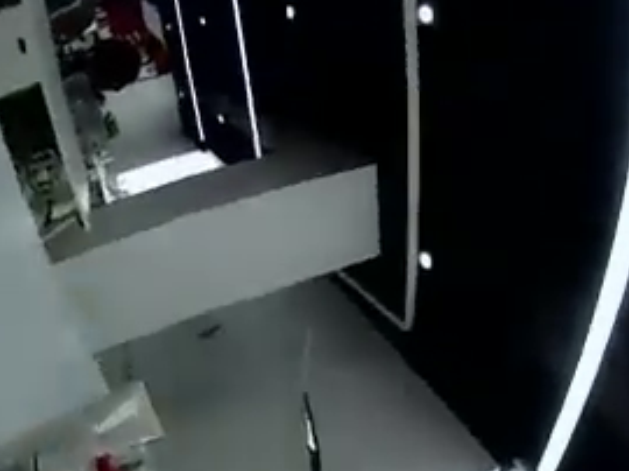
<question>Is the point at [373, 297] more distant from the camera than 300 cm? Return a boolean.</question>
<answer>True</answer>
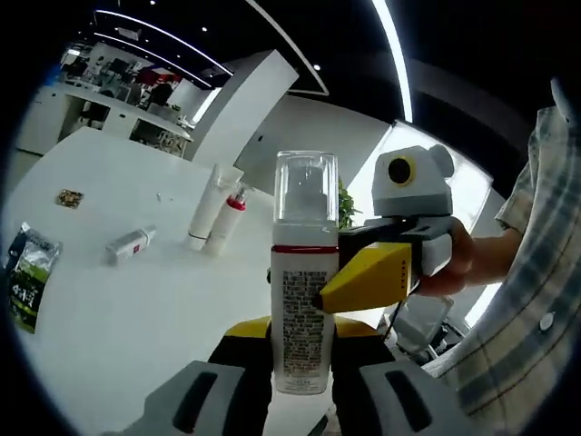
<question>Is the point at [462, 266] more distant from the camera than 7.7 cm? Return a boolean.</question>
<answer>True</answer>
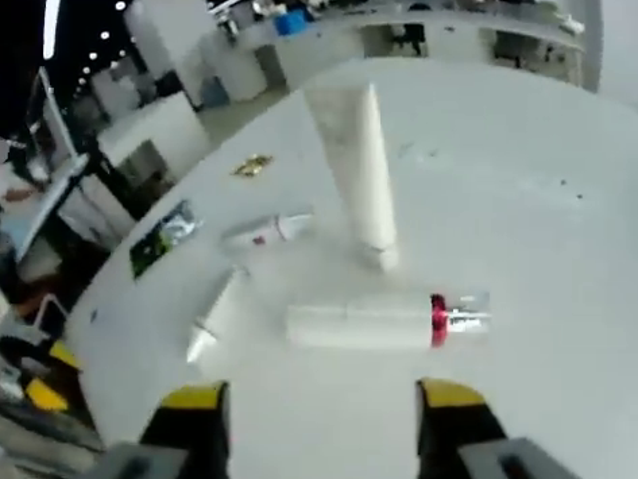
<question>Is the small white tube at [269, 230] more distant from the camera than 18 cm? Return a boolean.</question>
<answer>True</answer>
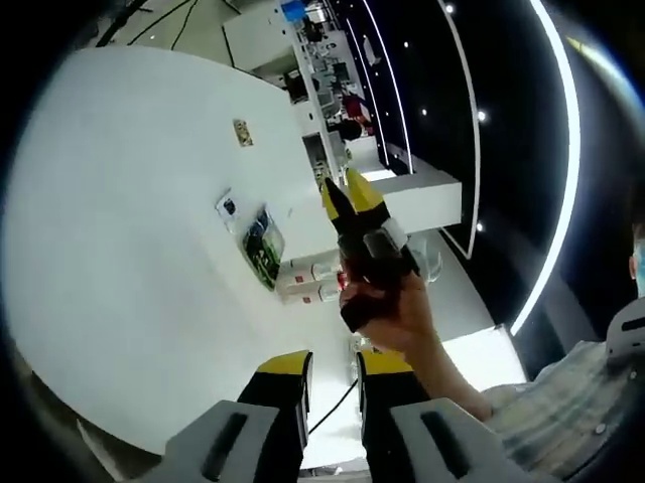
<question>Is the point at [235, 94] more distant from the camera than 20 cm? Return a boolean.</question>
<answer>True</answer>
